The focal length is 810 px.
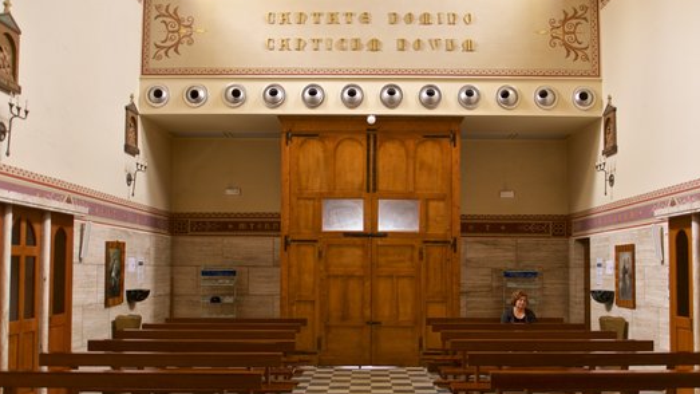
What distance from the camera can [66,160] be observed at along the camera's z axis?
944 centimetres

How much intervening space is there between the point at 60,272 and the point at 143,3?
17.2 feet

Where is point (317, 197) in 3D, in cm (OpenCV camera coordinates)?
(-52, 2, 1328)

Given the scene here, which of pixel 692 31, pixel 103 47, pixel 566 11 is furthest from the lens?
pixel 566 11

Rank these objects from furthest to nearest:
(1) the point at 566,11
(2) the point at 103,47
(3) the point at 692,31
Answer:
(1) the point at 566,11 > (2) the point at 103,47 > (3) the point at 692,31

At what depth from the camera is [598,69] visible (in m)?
12.7

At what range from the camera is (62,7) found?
30.7ft

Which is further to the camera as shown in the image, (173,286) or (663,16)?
(173,286)

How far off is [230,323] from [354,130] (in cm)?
432

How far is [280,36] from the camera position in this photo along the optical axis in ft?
42.3

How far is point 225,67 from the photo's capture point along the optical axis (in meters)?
12.8

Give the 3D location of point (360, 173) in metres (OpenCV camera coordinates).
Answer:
(0.18, -0.38, 13.28)

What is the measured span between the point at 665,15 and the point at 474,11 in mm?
3653

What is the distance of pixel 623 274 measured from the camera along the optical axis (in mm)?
11044

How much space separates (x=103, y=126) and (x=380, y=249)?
4779mm

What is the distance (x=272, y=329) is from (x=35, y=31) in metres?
4.24

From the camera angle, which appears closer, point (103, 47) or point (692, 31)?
point (692, 31)

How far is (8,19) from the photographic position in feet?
25.9

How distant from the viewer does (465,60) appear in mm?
12809

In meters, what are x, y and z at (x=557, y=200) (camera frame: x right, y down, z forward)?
(3.79, 0.06, 14.74)

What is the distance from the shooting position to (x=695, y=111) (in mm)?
8866

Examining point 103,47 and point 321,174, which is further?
point 321,174

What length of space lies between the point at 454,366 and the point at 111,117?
5.70 m
